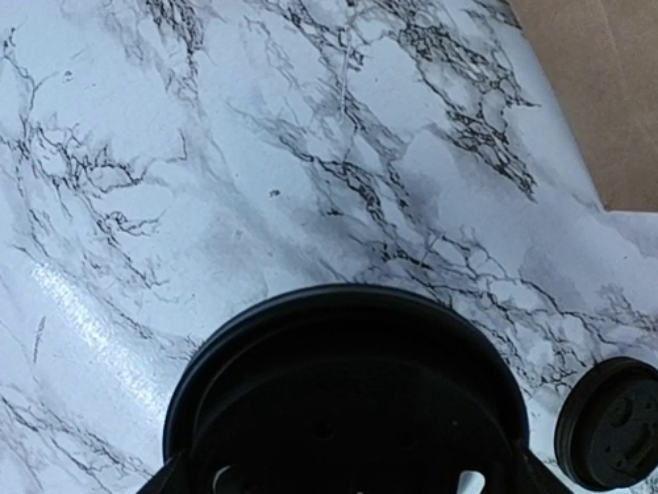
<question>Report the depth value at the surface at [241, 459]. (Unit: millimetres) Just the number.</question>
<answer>84</answer>
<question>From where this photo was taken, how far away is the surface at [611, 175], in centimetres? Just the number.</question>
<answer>22</answer>
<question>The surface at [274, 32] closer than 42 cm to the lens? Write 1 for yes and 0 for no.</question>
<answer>1</answer>
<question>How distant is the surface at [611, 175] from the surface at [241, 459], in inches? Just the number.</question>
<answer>10</answer>
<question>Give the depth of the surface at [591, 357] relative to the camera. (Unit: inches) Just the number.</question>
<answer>10</answer>
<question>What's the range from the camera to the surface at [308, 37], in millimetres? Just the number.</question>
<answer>234</answer>
